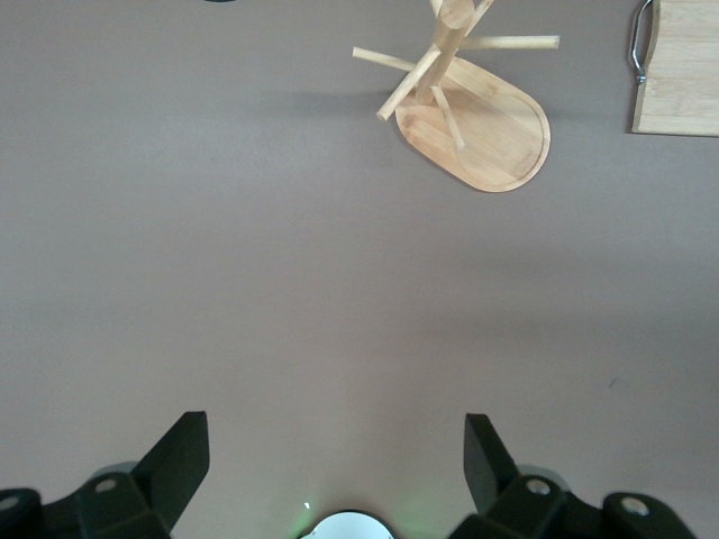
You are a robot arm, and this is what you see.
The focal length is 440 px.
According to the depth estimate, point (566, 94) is 579 millimetres from the camera.
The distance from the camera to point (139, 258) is 652 millimetres.
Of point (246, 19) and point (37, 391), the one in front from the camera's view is point (246, 19).
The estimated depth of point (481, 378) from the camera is 660 millimetres.
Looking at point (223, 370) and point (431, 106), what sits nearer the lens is point (431, 106).
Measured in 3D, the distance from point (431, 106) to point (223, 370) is 497 millimetres.
